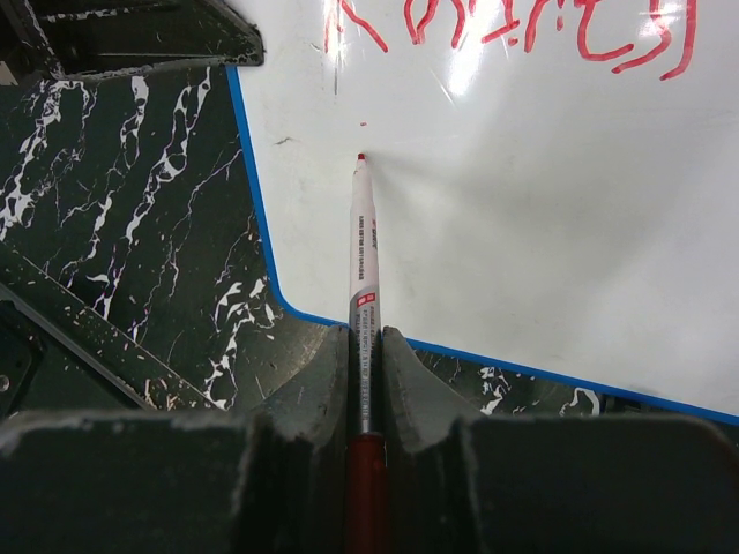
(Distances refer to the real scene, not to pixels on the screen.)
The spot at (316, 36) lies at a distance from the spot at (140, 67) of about 7.6 centimeters.
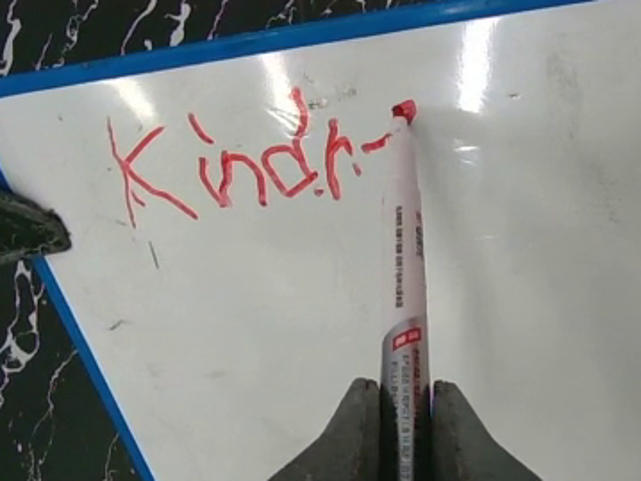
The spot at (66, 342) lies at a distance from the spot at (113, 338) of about 14.6 centimeters.
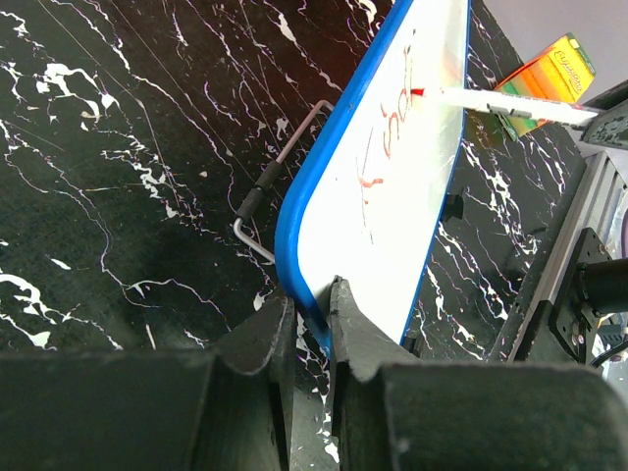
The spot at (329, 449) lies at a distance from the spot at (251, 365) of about 22.3 centimeters.
